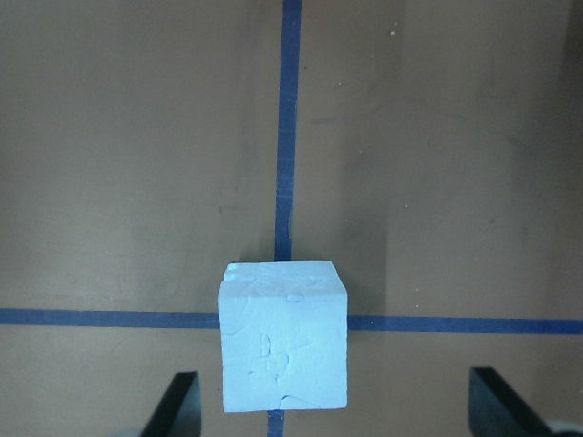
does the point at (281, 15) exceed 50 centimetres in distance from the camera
no

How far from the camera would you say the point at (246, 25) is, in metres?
0.238 metres

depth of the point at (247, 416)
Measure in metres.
0.278 metres

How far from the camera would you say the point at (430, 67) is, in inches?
9.6 inches

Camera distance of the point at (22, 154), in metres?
0.245 metres

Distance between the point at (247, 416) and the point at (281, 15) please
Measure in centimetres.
23.7 centimetres

